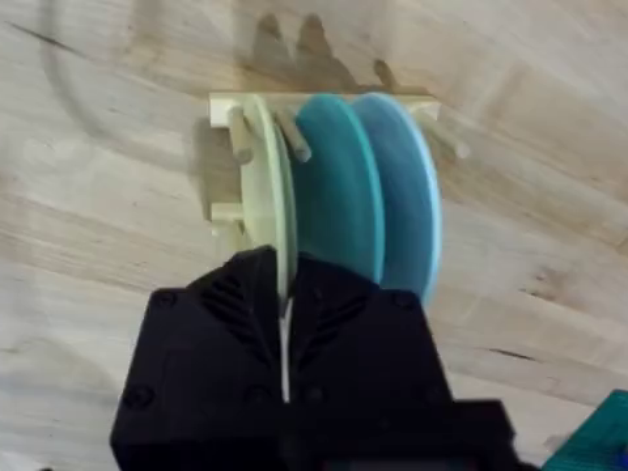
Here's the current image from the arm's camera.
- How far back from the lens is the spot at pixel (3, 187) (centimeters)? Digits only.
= 25
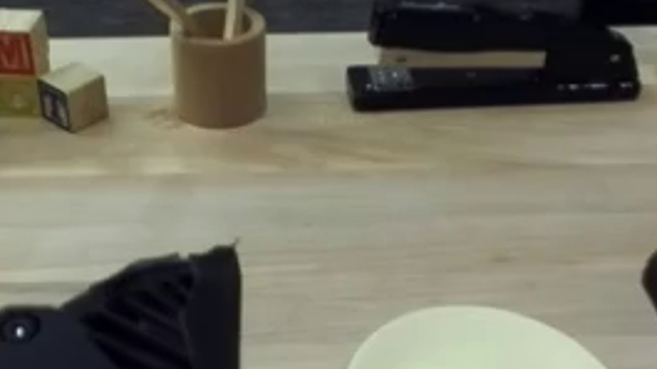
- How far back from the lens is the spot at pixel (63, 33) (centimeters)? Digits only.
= 260
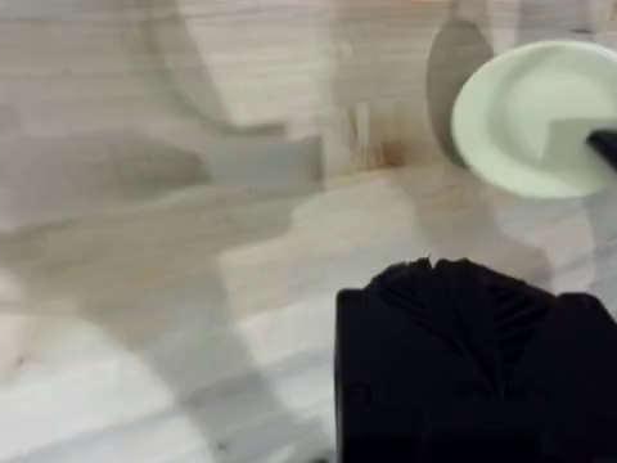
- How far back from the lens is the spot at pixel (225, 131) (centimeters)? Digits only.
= 26
